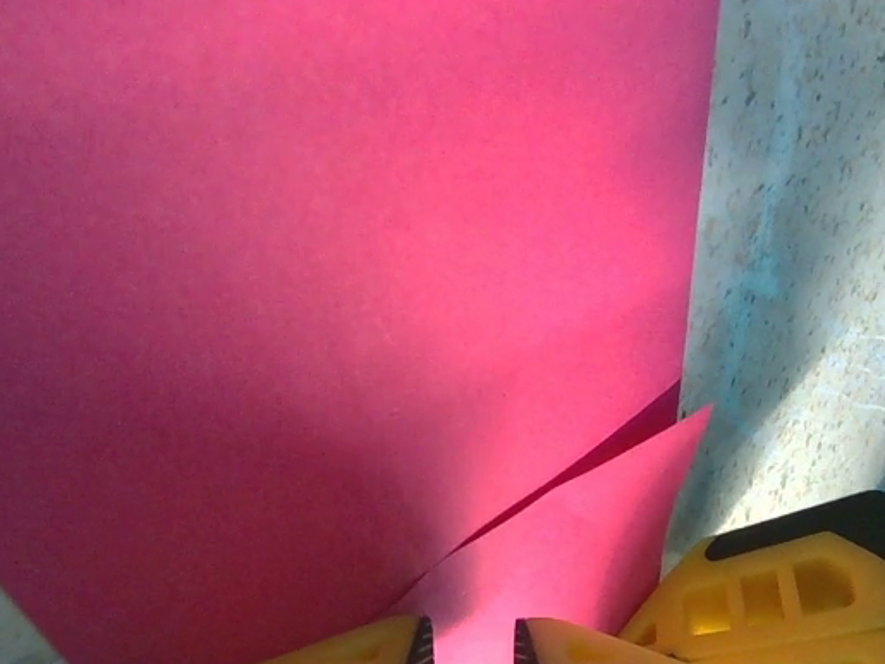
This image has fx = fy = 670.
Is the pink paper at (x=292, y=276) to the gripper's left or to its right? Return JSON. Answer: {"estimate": "left"}
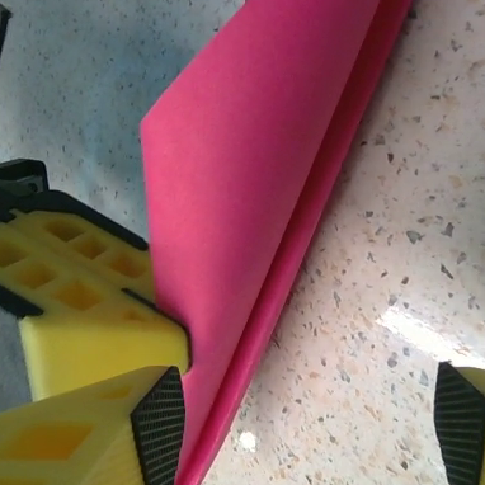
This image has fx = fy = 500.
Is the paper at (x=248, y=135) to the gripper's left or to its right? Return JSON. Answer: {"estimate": "left"}
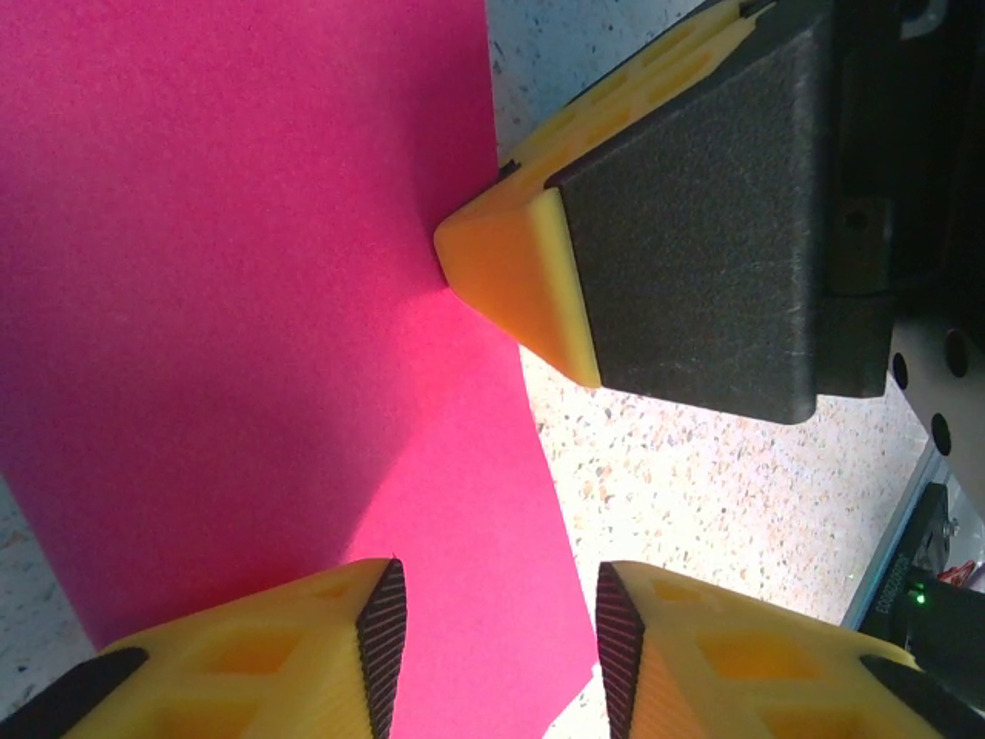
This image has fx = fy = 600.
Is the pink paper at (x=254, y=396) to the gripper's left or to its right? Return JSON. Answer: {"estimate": "left"}
